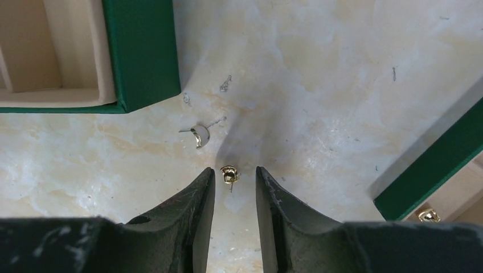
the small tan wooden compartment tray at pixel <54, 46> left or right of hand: left
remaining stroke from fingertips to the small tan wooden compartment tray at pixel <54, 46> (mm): 53
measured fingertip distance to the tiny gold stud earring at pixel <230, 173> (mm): 9
